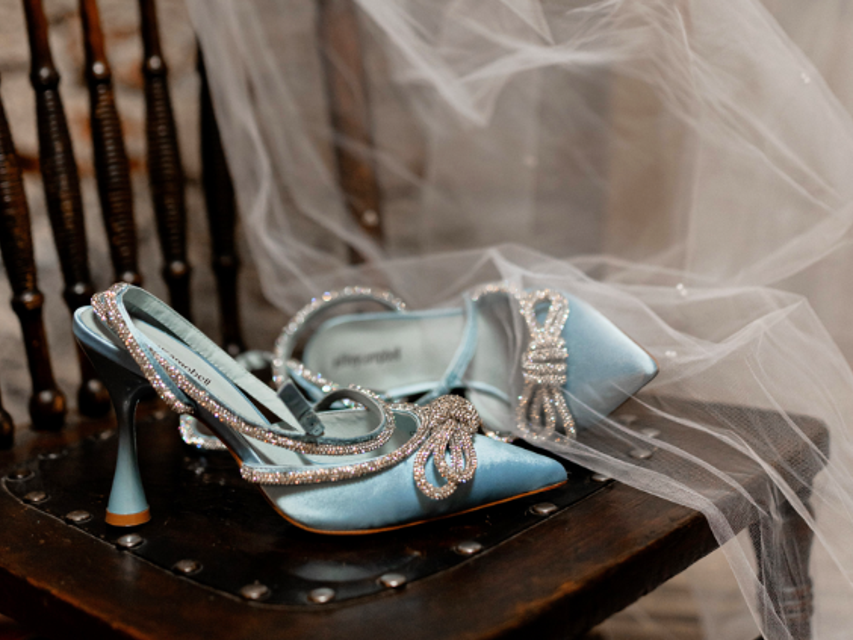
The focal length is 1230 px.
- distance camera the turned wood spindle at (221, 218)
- 0.749 m.
